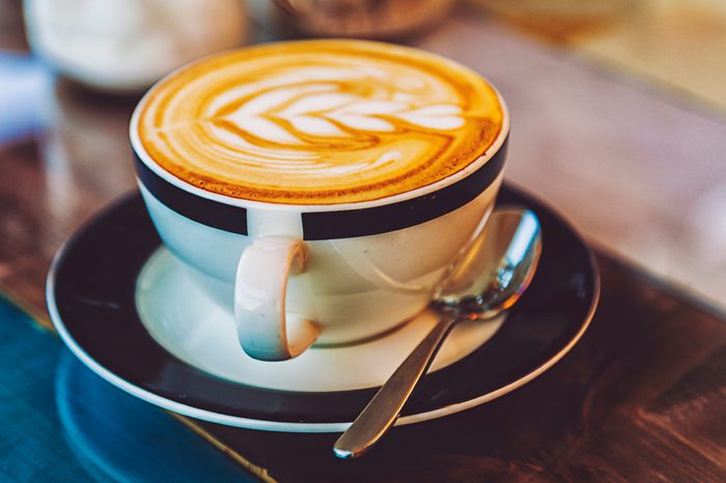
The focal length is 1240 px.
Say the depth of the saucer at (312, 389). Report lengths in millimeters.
Approximately 342 millimeters.
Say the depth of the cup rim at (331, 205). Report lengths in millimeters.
Approximately 323 millimeters.
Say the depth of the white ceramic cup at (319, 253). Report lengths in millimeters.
Approximately 330 millimeters.
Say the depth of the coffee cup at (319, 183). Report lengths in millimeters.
Approximately 335 millimeters.
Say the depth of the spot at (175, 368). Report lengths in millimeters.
Approximately 346 millimeters.
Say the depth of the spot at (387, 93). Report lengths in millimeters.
Approximately 390 millimeters.
